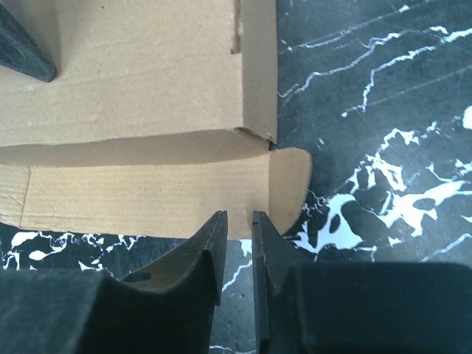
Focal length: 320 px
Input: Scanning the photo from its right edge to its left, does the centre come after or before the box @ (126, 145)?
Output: Before.
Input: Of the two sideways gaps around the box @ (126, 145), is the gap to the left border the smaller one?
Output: Yes.
